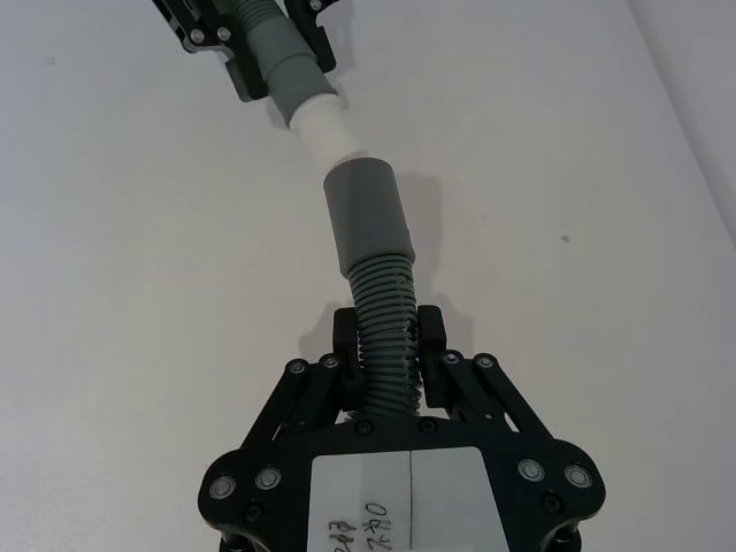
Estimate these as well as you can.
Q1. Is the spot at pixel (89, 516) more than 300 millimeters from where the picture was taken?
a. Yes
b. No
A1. b.

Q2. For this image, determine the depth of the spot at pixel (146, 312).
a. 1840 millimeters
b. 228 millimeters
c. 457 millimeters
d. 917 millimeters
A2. b.

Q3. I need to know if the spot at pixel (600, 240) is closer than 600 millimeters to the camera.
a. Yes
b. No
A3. a.

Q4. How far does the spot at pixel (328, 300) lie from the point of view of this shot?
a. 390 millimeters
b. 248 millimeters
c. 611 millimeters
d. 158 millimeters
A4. b.

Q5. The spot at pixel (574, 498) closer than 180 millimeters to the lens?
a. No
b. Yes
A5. b.

